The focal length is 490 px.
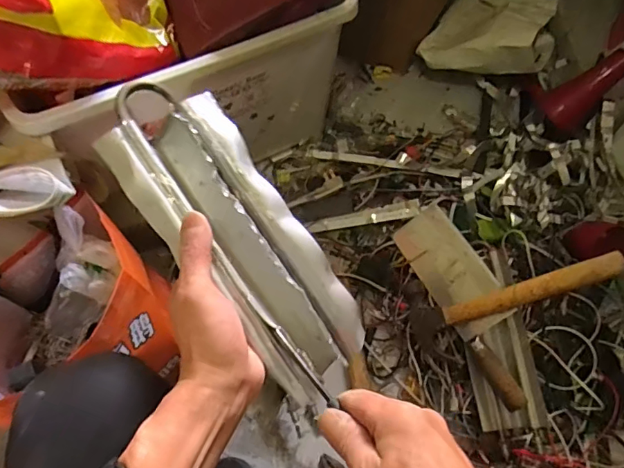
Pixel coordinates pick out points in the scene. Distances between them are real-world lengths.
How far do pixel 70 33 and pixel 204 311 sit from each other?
0.409 meters

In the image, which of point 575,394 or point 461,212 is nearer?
point 575,394

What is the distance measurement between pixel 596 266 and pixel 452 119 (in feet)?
1.458

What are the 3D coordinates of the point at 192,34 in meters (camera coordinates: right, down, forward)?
(-0.174, -0.290, 0.718)

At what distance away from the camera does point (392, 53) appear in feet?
3.547

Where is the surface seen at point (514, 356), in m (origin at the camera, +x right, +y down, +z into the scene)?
(0.300, 0.182, 0.731)

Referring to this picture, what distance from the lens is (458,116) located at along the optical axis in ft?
3.278

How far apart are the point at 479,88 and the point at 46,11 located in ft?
2.631

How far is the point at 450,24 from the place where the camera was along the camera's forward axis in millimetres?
1035

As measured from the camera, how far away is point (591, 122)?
892 mm

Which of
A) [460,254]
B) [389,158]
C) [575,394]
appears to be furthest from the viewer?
[389,158]

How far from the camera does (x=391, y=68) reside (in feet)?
3.561

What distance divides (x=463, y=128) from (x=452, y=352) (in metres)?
0.460

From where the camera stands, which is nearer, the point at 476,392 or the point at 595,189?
the point at 476,392

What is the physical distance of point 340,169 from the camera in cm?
92.2

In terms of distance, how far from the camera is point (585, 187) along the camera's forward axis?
32.56 inches

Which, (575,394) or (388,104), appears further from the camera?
(388,104)

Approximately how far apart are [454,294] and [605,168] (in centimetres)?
34.4

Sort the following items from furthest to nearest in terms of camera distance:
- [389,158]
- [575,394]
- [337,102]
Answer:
[337,102] → [389,158] → [575,394]

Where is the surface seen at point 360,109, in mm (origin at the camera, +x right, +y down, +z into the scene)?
(101, -258, 1019)

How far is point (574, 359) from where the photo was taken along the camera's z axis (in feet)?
2.383

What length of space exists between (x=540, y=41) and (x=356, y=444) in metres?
0.934

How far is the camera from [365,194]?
89.7cm
